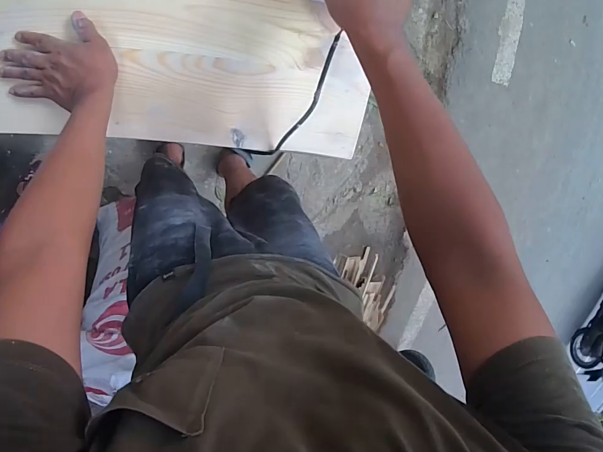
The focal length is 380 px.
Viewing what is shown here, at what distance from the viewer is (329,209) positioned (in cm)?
154.1

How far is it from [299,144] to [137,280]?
319mm

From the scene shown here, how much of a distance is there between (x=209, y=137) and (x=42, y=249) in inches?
12.94

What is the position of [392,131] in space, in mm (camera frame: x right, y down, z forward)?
(87, -90, 349)

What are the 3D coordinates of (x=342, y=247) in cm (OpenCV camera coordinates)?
(17.8, 9.3, 164.8)

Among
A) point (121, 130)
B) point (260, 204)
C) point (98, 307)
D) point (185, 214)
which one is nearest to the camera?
point (121, 130)

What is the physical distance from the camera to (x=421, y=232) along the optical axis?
0.33 m

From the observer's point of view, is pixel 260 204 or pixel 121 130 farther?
pixel 260 204

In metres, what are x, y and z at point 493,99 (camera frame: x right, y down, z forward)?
(0.869, -0.568, 1.491)

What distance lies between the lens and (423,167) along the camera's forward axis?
1.064ft

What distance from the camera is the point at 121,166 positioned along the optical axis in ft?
3.95

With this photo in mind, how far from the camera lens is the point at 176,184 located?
72.0 centimetres

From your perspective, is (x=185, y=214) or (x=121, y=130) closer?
(x=121, y=130)

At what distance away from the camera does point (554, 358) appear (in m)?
0.21

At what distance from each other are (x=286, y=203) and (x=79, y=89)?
1.616 feet

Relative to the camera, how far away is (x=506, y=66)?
4.665 ft

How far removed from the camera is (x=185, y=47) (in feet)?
1.51

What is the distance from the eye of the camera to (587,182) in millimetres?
2030

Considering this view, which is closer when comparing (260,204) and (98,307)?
(260,204)

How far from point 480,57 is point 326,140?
1.23 metres

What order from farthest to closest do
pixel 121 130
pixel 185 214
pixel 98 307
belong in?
pixel 98 307 → pixel 185 214 → pixel 121 130

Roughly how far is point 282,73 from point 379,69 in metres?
0.22

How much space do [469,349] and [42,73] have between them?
56.7 centimetres
